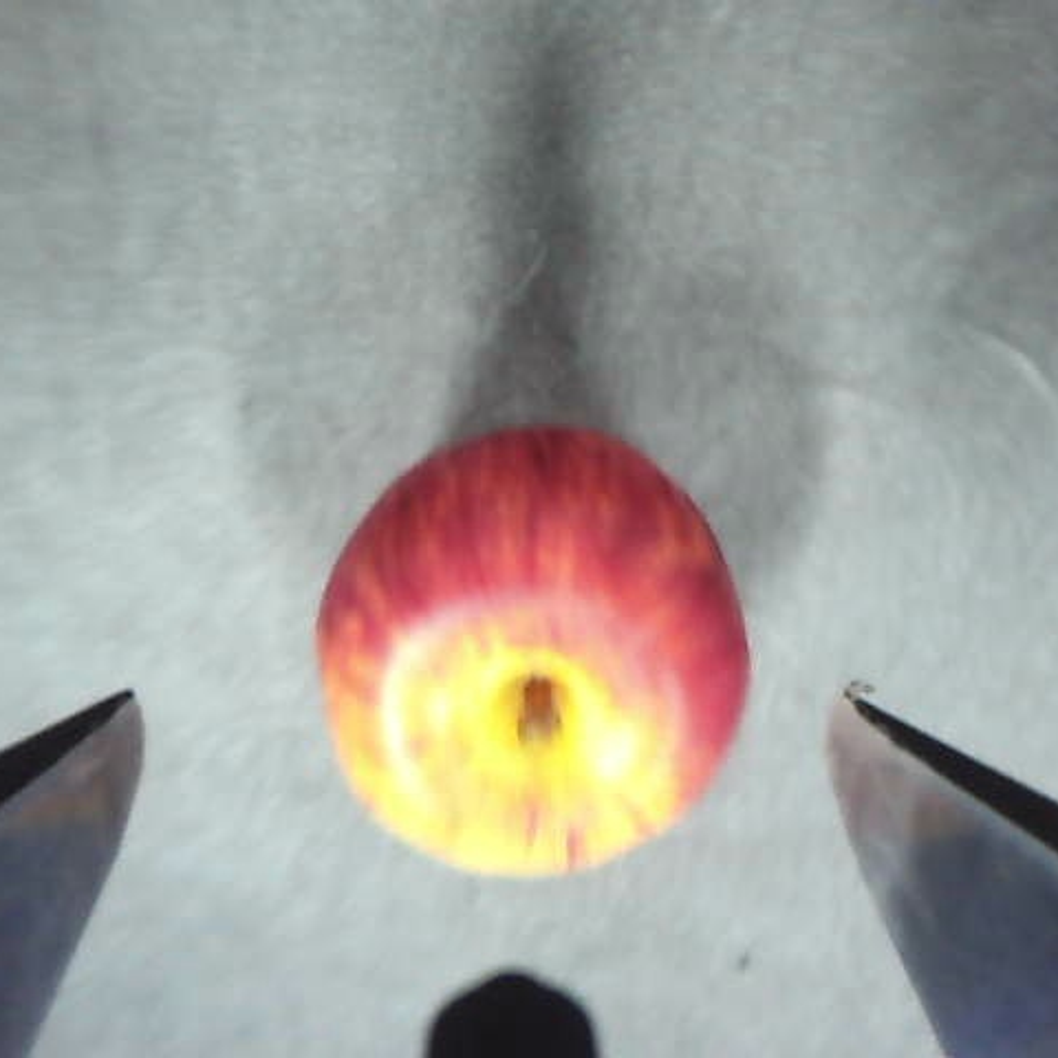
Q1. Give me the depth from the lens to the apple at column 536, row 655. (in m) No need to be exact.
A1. 0.15 m

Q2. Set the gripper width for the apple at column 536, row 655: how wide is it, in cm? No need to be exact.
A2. 7 cm

